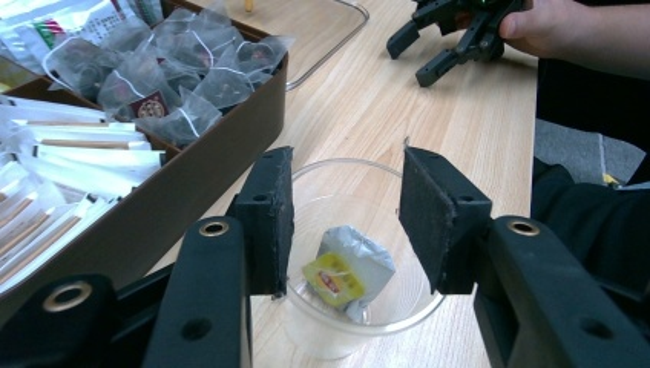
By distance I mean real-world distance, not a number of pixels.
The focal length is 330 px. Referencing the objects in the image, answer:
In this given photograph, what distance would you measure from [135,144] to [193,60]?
0.078 meters

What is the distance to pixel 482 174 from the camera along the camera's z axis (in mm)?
285

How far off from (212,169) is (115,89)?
7.4 centimetres

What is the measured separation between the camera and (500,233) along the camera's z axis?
7.2cm

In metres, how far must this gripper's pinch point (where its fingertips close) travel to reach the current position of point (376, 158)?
0.177

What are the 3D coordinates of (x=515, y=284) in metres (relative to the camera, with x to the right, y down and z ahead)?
(0.036, 0.019, 0.062)

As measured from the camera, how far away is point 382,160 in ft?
0.919

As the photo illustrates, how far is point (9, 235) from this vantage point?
0.146 meters

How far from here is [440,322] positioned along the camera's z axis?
19.8cm

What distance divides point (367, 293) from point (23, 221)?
0.541ft

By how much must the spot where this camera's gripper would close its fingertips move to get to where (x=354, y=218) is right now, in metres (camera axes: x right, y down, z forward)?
(0.011, 0.022, 0.063)

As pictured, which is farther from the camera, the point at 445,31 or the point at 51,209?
the point at 445,31

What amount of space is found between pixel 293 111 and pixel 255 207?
0.778 feet

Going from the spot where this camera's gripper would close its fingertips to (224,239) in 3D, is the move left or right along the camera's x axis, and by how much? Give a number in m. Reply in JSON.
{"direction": "left", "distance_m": 0.027}

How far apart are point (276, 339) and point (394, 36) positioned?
333 millimetres

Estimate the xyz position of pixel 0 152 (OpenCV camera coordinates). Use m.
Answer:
(-0.169, -0.017, 0.173)

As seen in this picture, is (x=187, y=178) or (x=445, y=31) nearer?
(x=187, y=178)

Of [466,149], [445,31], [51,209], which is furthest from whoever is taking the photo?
[445,31]

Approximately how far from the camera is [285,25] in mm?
404

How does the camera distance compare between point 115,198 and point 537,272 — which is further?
point 115,198

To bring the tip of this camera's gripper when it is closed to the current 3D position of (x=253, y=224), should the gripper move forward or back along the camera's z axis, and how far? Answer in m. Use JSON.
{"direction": "back", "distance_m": 0.027}

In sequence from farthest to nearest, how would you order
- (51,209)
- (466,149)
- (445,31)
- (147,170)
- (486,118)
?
(445,31) > (486,118) > (466,149) > (147,170) > (51,209)

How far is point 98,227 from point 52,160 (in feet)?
0.202

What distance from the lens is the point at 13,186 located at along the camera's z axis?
160 millimetres

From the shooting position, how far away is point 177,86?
0.700 ft

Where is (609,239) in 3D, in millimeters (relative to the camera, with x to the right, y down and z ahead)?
(240, 47, 279)

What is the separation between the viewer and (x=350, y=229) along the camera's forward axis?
0.168m
